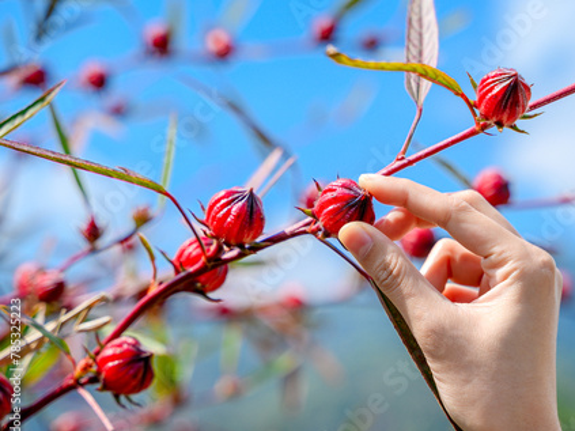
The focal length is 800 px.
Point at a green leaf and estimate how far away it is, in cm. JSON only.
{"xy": [398, 68], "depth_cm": 34.8}
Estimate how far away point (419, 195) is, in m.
0.425
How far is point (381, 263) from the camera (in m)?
0.403
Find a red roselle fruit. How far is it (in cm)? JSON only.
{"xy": [343, 205], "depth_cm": 36.7}
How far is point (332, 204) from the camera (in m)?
0.366
